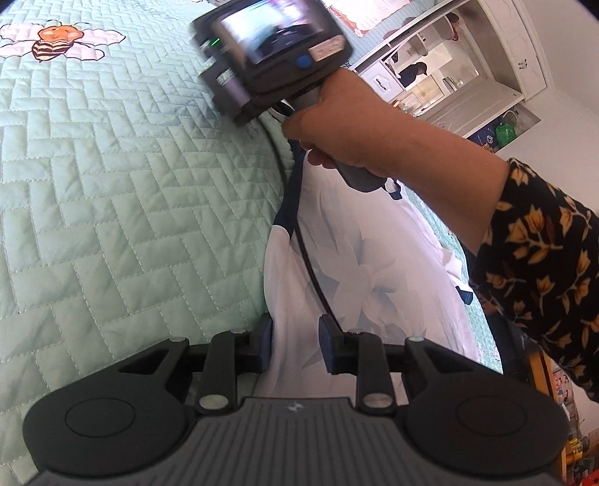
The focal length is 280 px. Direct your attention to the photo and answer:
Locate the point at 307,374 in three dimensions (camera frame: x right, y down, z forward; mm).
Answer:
(7, 70, 152)

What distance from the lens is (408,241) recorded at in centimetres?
45.0

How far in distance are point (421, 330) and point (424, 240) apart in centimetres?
31.5

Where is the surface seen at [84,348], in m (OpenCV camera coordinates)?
(-0.078, 0.036, 0.077)

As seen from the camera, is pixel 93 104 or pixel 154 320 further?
pixel 93 104

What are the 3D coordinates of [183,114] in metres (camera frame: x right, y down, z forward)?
(-0.091, -0.115, 0.196)

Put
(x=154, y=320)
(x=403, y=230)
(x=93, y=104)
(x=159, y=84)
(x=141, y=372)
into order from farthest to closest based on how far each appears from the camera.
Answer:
(x=403, y=230), (x=159, y=84), (x=93, y=104), (x=154, y=320), (x=141, y=372)

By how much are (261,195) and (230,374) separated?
0.163m

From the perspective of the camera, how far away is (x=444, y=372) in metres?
0.074

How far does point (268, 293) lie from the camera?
16.3 centimetres

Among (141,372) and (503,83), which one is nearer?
(141,372)

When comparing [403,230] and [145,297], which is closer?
[145,297]

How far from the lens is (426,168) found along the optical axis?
5.70 inches

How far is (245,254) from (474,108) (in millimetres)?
3228

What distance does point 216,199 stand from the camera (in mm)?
174

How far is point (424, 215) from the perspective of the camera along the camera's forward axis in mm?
784

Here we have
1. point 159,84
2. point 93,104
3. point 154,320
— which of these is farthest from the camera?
point 159,84

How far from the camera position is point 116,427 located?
0.142ft

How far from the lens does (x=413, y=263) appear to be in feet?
1.364

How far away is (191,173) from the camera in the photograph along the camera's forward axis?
0.170m

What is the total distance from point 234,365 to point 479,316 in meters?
0.855

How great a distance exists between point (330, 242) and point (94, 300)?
0.662 ft

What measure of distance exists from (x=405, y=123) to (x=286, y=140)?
0.192 metres
